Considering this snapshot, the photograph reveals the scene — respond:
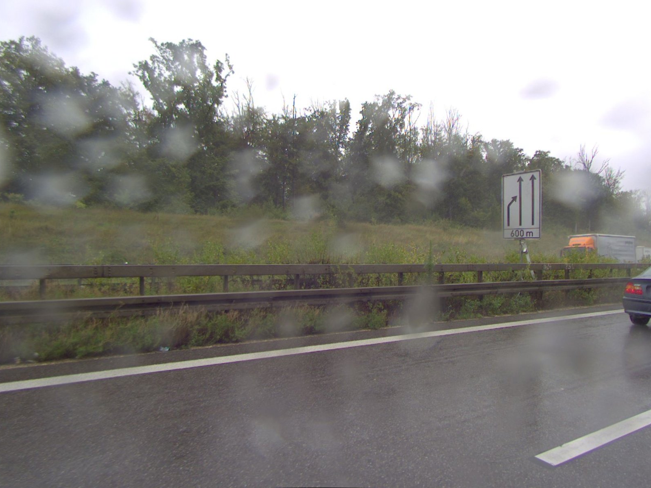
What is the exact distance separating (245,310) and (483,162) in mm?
9583

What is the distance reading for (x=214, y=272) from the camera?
267 inches

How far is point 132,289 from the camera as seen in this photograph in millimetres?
6761

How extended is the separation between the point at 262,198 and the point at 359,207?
1534cm

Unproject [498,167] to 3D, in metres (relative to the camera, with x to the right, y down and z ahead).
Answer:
(5.47, -2.33, 12.75)

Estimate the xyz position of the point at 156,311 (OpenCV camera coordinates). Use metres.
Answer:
(-2.57, 0.98, 6.06)

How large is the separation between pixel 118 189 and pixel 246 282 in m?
32.3

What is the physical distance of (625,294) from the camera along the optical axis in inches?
307

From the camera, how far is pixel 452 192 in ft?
43.8

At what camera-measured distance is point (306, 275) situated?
7787 millimetres

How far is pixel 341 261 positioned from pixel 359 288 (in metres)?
0.76

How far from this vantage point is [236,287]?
25.3ft

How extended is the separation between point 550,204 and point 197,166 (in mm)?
44727

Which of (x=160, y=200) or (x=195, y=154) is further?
(x=195, y=154)

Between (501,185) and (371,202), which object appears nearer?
(501,185)

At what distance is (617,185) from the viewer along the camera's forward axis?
11058mm

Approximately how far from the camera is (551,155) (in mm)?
11905

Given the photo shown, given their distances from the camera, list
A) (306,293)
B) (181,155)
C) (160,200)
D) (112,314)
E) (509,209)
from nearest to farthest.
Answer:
(112,314) < (306,293) < (509,209) < (160,200) < (181,155)

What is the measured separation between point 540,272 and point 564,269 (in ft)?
10.2

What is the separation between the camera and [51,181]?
42.7 meters

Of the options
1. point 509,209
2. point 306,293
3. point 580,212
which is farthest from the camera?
point 509,209

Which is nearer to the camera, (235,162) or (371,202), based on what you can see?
(235,162)

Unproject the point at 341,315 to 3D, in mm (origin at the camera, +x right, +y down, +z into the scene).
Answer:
(289, 1303, 7554)
